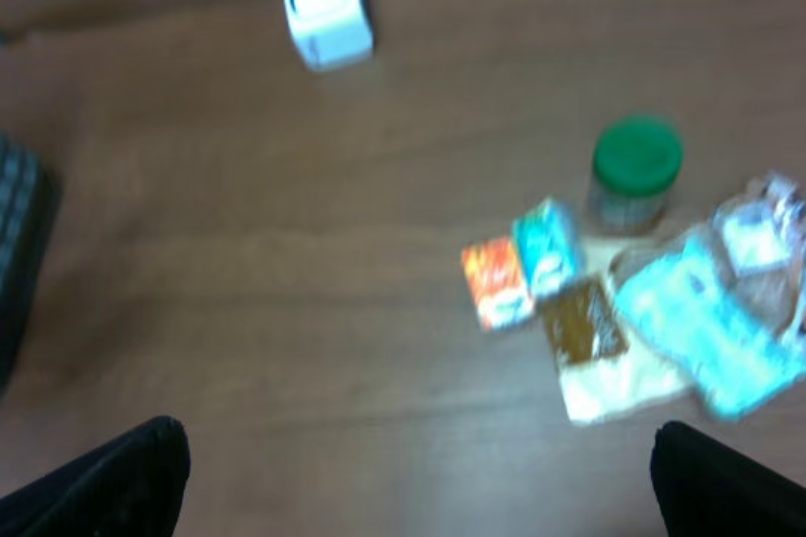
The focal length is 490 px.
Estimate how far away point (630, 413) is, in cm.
39.2
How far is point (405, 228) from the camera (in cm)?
50.1
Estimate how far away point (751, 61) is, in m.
0.46
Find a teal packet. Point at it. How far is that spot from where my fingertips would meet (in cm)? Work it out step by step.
Where the fingertips would meet: at (421, 444), depth ≈ 9.5 cm
Teal packet: at (544, 230), depth ≈ 42.0 cm
Forward = object depth - fingertip depth = 42.0 - 9.5 = 32.5 cm
Right of the fingertips ≈ 10.5 cm
Down from the fingertips ≈ -6.6 cm
Distance = sqrt(forward^2 + right^2 + down^2) = sqrt(32.5^2 + 10.5^2 + (-6.6)^2) = 34.8 cm
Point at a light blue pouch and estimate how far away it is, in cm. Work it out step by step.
Location: (690, 318)
Opposite edges: (678, 362), (741, 305)
Size in pixels = sqrt((741 - 678)^2 + (362 - 305)^2) = 85 px
Actual size ≈ 6.2 cm
Distance from the camera = focal length * actual size / size in pixels = 490 * 6.2 / 85 = 35.7 cm
